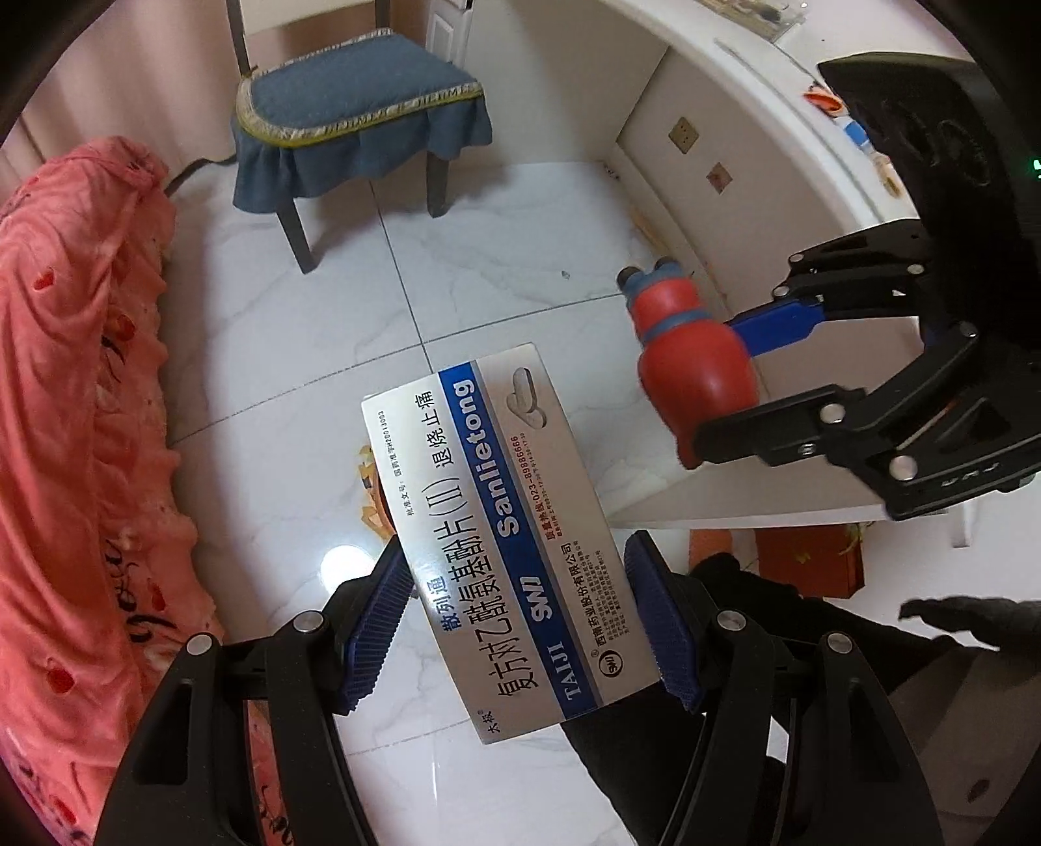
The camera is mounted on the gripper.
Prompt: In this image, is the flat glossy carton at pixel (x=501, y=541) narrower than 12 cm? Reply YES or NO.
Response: YES.

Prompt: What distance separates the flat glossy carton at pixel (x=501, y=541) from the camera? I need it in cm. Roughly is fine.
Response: Around 10 cm.

